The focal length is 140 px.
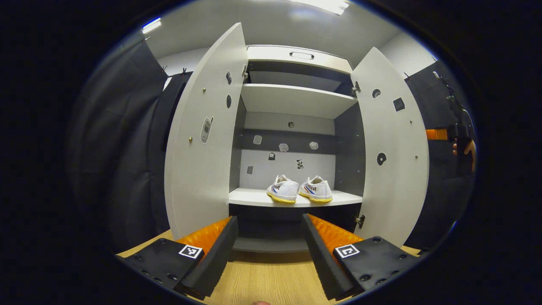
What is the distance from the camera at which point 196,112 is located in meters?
0.17

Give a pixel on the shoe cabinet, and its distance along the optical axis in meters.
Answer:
[296, 59], 0.460 meters

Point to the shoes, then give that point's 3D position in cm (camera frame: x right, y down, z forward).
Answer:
(318,191), at (13.9, 13.0, 37.0)

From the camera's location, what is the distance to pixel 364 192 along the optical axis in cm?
38.3

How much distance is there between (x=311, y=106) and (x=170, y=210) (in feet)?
2.14

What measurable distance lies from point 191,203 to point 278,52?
69.1 centimetres

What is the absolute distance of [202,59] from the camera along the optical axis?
14.9cm

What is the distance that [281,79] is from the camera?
62.5cm

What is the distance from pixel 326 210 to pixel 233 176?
51.4 cm

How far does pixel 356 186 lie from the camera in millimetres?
452

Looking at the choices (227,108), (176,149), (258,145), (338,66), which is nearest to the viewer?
(176,149)

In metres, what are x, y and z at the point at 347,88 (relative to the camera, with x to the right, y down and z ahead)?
(0.359, -0.340, 0.505)

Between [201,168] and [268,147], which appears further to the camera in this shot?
[268,147]

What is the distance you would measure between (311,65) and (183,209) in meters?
0.68

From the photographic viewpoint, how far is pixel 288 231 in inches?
18.80

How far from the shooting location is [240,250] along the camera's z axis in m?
0.33

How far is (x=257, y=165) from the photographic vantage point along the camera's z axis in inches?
27.07

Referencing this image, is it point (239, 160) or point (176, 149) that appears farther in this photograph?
point (239, 160)

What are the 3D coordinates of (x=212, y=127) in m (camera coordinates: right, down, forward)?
(-0.110, -0.053, 0.236)
